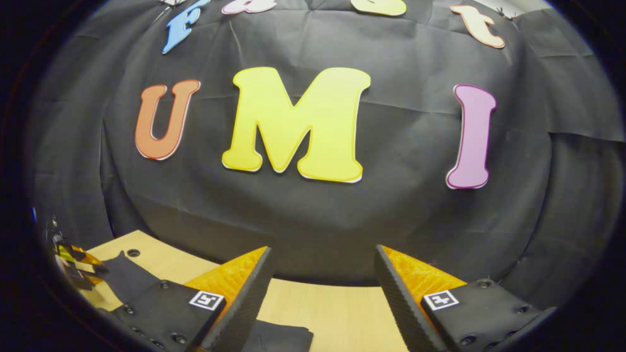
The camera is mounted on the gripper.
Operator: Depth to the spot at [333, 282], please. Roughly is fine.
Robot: 23 in
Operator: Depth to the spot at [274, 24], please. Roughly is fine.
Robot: 19 in
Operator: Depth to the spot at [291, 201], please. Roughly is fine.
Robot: 20 in
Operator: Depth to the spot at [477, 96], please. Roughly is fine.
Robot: 15 in
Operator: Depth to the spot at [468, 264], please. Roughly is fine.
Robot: 21 in
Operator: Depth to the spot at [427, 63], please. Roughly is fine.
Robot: 17 in
